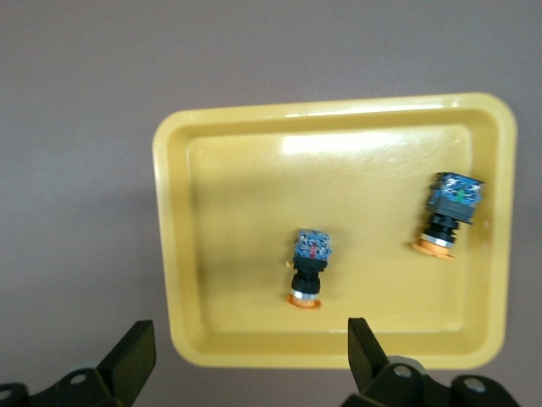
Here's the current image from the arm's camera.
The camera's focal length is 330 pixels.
Does the tray have a width larger than 14 cm? (Y/N)
Y
What's the distance to the tray from the camera position?
35 cm
